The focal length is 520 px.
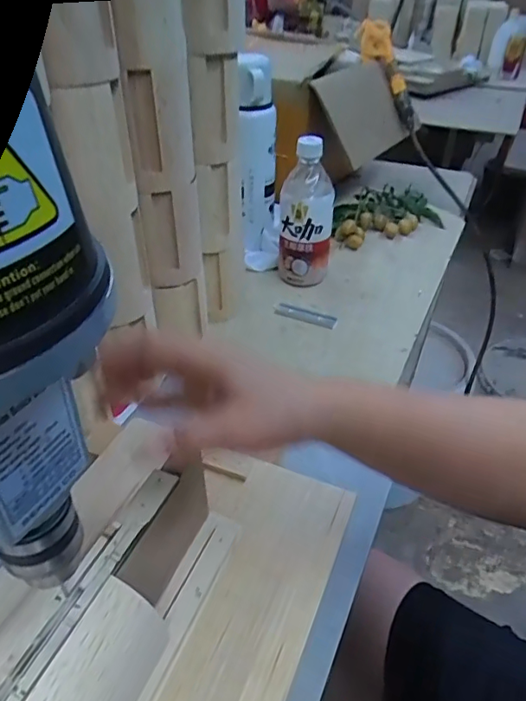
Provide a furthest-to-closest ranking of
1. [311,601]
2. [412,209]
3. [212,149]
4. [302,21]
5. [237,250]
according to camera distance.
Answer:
[302,21]
[412,209]
[237,250]
[212,149]
[311,601]

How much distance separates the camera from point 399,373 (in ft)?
1.944

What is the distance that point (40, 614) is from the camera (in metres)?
0.251

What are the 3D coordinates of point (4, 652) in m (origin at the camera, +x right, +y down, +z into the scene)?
(-0.118, 0.139, 0.237)

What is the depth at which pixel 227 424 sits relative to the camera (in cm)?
27.1

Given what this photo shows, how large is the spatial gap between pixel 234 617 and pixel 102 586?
10.8 centimetres

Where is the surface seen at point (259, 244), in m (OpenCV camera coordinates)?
(-0.004, -0.154, 0.752)

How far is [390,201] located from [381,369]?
0.373 metres

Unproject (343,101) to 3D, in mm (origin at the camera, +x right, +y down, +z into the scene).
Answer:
(140, -429, 891)

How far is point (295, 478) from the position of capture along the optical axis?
41.3 centimetres

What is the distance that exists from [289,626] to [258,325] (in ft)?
1.193

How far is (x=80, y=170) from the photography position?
15.31 inches

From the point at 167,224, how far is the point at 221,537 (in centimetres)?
28.4

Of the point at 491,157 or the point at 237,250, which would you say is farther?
the point at 491,157

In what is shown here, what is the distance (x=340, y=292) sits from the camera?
2.238 ft

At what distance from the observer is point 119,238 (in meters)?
0.440

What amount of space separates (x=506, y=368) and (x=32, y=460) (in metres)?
1.625

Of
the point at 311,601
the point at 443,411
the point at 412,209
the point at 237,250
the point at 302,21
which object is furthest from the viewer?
the point at 302,21

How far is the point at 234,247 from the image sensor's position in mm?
605

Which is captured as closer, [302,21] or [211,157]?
[211,157]

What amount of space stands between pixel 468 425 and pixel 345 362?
0.320m

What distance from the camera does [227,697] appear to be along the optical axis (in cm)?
29.6

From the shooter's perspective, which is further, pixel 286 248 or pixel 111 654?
pixel 286 248
